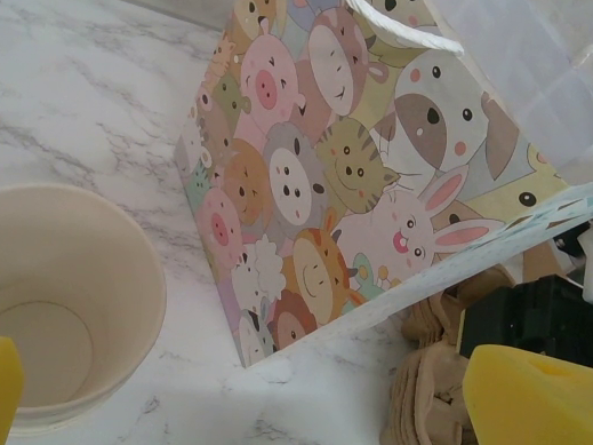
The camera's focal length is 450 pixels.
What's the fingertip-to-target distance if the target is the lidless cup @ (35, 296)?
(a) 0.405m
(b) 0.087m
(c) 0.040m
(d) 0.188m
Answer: d
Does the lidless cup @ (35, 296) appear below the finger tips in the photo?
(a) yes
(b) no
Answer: b
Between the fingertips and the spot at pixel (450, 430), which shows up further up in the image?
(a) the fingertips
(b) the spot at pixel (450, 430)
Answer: a
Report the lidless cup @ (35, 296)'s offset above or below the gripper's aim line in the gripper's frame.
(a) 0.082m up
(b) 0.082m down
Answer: b
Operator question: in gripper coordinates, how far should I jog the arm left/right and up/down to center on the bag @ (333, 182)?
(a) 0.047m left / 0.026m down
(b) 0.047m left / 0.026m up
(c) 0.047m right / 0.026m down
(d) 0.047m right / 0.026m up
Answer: c
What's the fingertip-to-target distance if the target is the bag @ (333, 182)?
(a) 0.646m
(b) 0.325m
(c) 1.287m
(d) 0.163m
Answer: d
